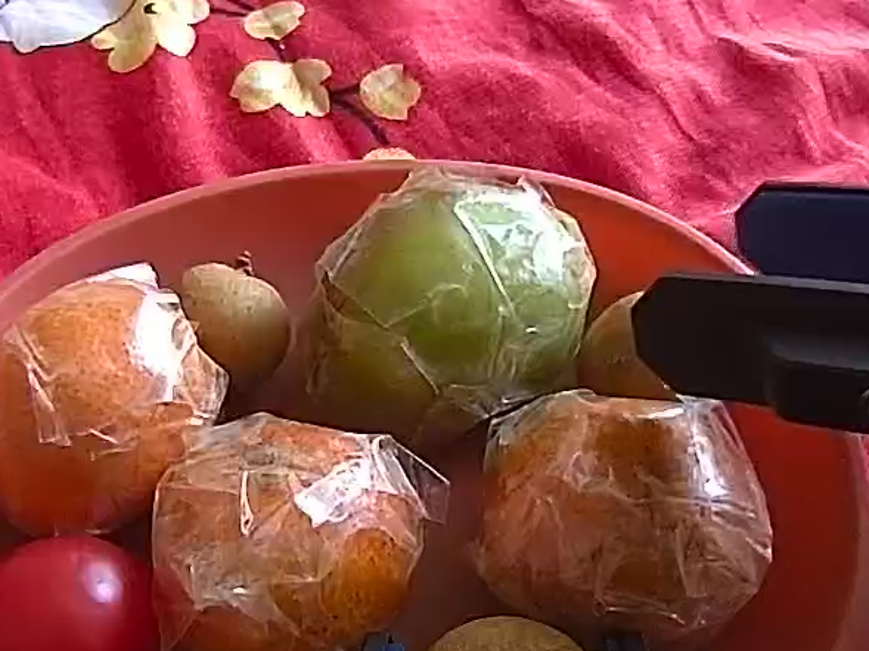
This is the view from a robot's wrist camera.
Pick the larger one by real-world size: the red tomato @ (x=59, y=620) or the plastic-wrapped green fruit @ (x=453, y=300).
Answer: plastic-wrapped green fruit
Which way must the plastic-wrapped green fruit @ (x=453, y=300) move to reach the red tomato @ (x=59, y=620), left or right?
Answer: left
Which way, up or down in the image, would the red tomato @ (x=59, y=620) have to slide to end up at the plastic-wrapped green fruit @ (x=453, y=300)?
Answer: up
